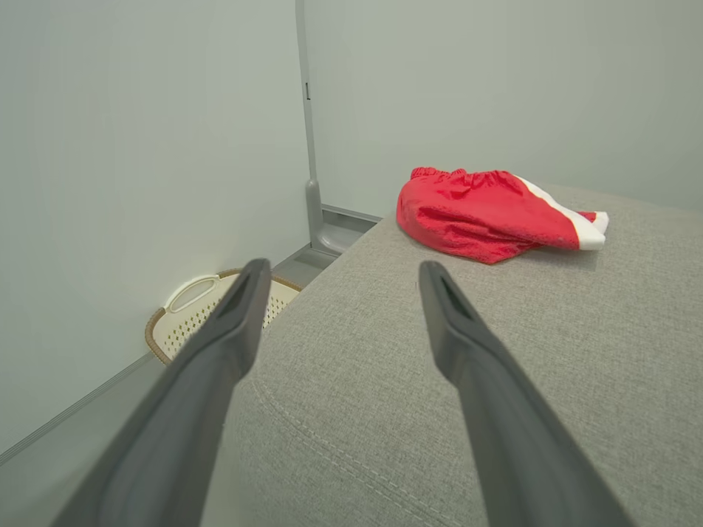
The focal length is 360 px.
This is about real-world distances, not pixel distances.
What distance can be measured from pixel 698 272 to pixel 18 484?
839mm

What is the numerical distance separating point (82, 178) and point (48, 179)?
0.04 m

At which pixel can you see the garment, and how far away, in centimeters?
(488,213), 35.7 centimeters

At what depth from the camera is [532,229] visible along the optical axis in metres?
0.34

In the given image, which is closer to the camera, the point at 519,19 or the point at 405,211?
the point at 405,211

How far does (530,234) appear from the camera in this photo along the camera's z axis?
1.098 feet

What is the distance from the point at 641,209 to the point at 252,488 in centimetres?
51.3

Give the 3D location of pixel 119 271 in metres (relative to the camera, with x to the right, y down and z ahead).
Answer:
(-0.355, 0.012, 0.534)

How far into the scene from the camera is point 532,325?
285 mm

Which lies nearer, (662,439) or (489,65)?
(662,439)

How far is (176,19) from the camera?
48.7 cm

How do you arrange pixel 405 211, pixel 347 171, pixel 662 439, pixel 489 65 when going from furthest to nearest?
pixel 347 171
pixel 489 65
pixel 405 211
pixel 662 439

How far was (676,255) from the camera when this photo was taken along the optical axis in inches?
13.62

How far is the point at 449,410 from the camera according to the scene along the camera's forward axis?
0.24 meters

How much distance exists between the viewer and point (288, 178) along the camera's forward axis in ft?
2.56

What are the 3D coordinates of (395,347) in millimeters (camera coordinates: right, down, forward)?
(33, 64, 278)

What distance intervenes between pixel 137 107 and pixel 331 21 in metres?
0.57

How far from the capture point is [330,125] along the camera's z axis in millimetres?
984
